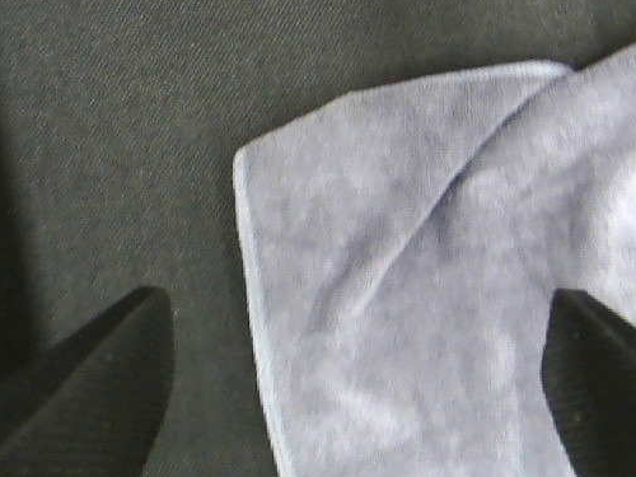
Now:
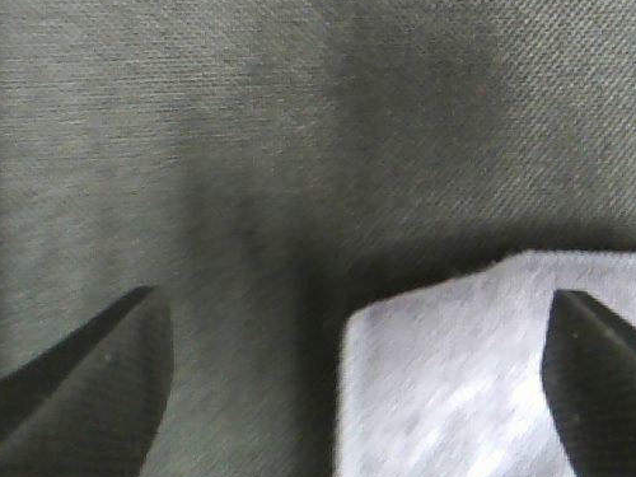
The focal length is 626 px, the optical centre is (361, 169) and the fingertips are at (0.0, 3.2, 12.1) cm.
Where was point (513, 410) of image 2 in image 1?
[355, 191]
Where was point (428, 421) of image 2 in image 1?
[296, 204]
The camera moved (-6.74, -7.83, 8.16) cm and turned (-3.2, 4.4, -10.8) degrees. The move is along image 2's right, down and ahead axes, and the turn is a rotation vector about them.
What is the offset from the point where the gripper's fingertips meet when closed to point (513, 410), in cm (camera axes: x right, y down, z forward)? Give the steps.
In image 1: (355, 191)
Lens distortion: small
Corrected for the turn = (355, 191) rotated by (3.2, -4.4, 10.8) degrees = (306, 150)
Disparity in y = 150 − 410 = -260 px
Pixels from centre = 150 − 169 = -19 px
Depth = (focal length × move down − pixels from centre × move ahead) ÷ disparity = (626 × (-7.83) − (-19) × 8.16) ÷ (-260) = (-4901.58 − (-155.04)) ÷ (-260) = -4746.54 ÷ (-260) = 18.3 cm
Right of the camera = (x − centre x) × depth ÷ focal length = (513 − 361) × 18.3 ÷ 626 = 4.4 cm
Down from the camera = (y − centre y) × depth ÷ focal length = (410 − 169) × 18.3 ÷ 626 = 7.0 cm
From the fingertips = (right, down, depth) − fingertips = (4.4, 7.0, 18.3) − (0.0, 3.2, 12.1) = (4.4, 3.8, 6.2) cm
Between the fingers? no
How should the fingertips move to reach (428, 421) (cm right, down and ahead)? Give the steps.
In image 1: (296, 204)
Lens distortion: small
Corrected for the turn = (296, 204) rotated by (3.2, -4.4, 10.8) degrees = (245, 152)
Disparity in y = 152 − 421 = -269 px
Pixels from centre = 152 − 169 = -17 px
Depth = (focal length × move down − pixels from centre × move ahead) ÷ disparity = (626 × (-7.83) − (-17) × 8.16) ÷ (-269) = (-4901.58 − (-138.72)) ÷ (-269) = -4762.86 ÷ (-269) = 17.7 cm
Right of the camera = (x − centre x) × depth ÷ focal length = (428 − 361) × 17.7 ÷ 626 = 1.9 cm
Down from the camera = (y − centre y) × depth ÷ focal length = (421 − 169) × 17.7 ÷ 626 = 7.1 cm
From the fingertips = (right, down, depth) − fingertips = (1.9, 7.1, 17.7) − (0.0, 3.2, 12.1) = (1.9, 3.9, 5.6) cm
Between the fingers? no
